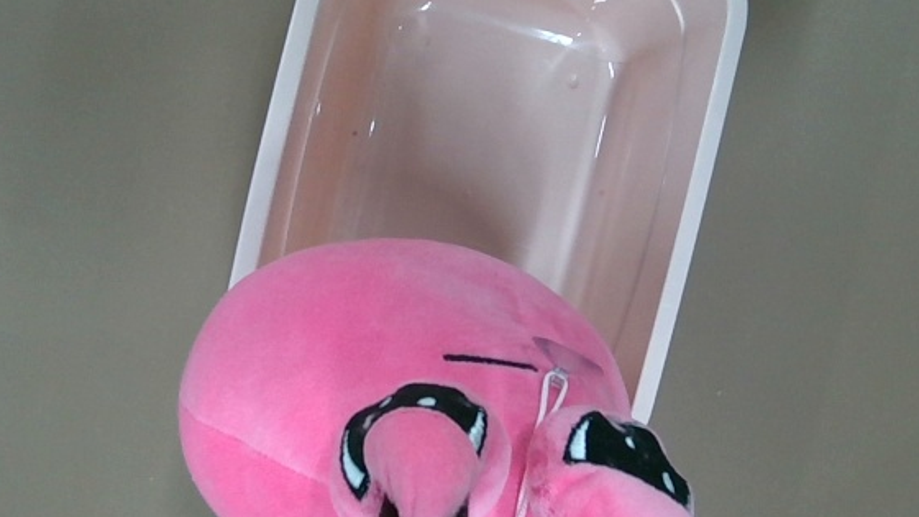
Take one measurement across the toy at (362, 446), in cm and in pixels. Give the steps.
Physical size: about 14.5 cm
Edges: (193, 475), (628, 403)
Size in pixels = sqrt((628 - 193)^2 + (475 - 403)^2) = 441 px
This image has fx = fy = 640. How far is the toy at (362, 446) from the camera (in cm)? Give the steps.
Distance from the camera = focal length * physical size / size in pixels = 640 * 14.5 / 441 = 21.0 cm
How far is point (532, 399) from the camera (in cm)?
19.0
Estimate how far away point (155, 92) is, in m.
0.450
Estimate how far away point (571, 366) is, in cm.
20.2
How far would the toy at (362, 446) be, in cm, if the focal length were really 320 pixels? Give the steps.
Distance from the camera = focal length * physical size / size in pixels = 320 * 14.5 / 441 = 10.5 cm
